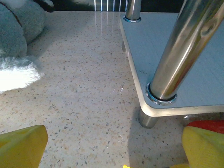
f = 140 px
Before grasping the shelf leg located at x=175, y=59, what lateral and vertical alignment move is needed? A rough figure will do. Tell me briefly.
It needs 4 cm right and 4 cm up.
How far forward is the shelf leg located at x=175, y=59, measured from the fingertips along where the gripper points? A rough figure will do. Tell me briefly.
I'd say 3 cm.
